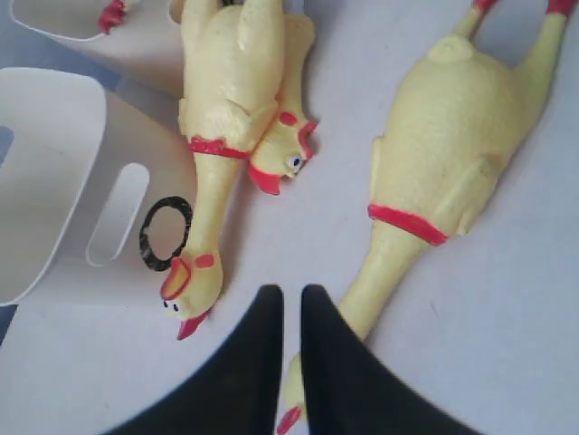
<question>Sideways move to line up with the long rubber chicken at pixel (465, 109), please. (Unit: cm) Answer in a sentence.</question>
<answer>The lateral move that lines the hand up with the long rubber chicken at pixel (465, 109) is 10 centimeters to the right.</answer>
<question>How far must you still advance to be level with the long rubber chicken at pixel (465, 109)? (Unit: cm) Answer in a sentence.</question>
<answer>Along the tool axis, the long rubber chicken at pixel (465, 109) sits beyond the tool tip by 16 centimeters.</answer>
